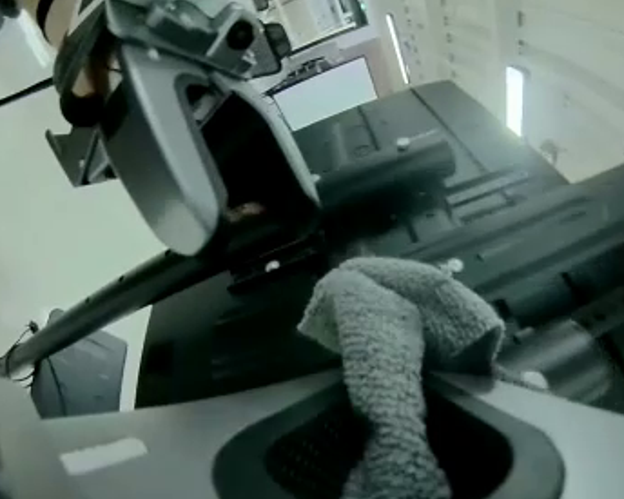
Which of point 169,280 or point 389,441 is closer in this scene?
point 389,441

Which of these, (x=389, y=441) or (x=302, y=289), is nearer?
(x=389, y=441)

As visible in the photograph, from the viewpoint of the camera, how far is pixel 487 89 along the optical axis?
2.253m

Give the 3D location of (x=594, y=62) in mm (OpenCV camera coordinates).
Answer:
(1566, -1120, 822)

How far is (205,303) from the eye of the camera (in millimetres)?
397

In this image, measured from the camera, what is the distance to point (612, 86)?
77.1cm

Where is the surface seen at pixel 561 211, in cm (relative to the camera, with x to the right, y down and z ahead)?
(20.4, -3.0, 16.4)

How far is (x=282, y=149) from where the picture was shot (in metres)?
0.164

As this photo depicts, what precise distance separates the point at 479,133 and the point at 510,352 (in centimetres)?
44.3

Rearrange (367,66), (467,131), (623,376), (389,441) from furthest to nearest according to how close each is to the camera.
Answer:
(367,66) → (467,131) → (623,376) → (389,441)

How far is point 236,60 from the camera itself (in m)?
0.152

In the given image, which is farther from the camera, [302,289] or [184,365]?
[184,365]

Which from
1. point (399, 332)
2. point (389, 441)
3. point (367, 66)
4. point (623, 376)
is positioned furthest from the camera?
point (367, 66)

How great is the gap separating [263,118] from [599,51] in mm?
1976

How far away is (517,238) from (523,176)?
0.158 metres

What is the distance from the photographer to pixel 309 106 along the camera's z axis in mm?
2435

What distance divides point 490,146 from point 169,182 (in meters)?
0.471

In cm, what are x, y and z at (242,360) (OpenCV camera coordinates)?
(-6.3, 9.6, 24.2)

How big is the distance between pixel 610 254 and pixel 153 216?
16.20 inches

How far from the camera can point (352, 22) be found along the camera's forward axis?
3.732 metres

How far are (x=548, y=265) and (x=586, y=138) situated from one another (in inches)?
82.23

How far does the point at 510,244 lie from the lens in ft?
0.577

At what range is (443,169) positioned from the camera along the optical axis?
0.227m
